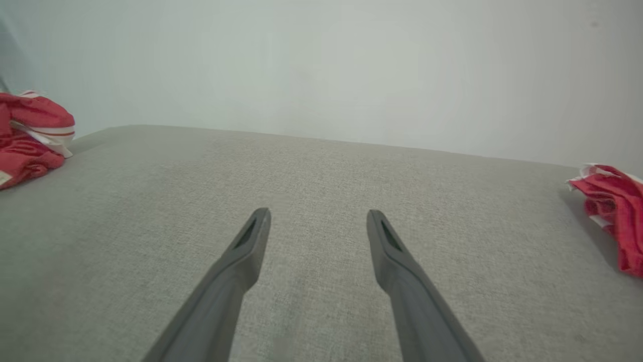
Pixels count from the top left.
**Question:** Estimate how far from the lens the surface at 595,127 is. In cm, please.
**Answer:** approx. 46.2 centimeters

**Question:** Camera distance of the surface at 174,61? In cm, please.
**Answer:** approx. 65.8 centimeters

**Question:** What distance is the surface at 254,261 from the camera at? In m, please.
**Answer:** approx. 0.081 meters

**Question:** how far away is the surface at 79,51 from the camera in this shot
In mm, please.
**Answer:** approx. 735 millimeters

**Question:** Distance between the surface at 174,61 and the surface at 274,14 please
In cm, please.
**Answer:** approx. 32.4 centimeters

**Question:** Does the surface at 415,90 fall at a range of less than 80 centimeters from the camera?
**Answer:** yes

